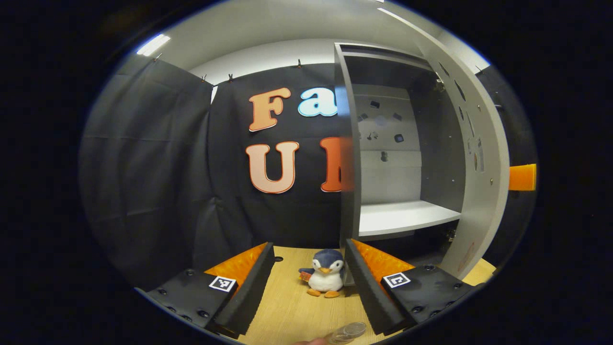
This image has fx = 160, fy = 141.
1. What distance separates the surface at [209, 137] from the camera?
0.844 meters
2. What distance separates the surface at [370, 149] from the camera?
0.579 meters
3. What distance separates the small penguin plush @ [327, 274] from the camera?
0.377 meters
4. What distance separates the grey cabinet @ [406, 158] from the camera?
0.549 meters
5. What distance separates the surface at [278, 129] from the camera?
0.821 meters
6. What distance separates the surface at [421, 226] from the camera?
0.286 meters
